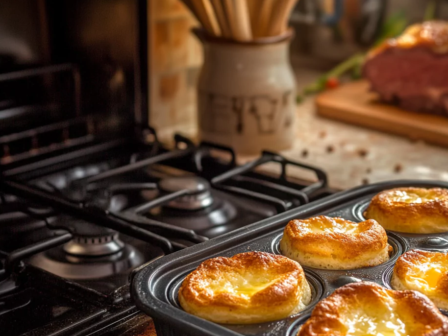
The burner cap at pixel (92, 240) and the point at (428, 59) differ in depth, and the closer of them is the burner cap at pixel (92, 240).
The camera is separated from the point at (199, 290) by 0.83 m.
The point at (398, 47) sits 1.48 m from the camera.
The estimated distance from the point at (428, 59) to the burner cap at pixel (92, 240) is 0.61 m.
